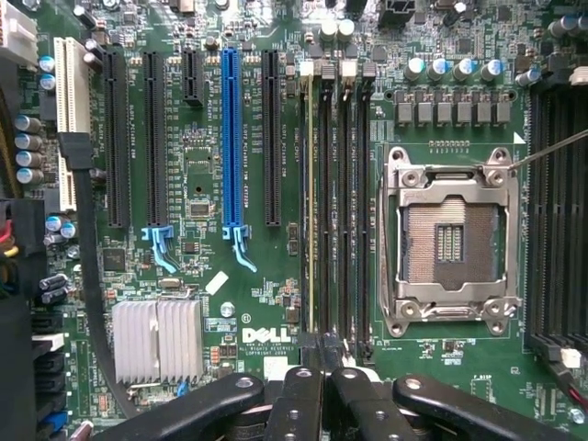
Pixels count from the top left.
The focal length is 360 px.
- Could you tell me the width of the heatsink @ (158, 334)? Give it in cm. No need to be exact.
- 5cm
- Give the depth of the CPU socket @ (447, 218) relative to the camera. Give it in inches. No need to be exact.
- 8in
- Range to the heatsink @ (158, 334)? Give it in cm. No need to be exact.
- 19cm
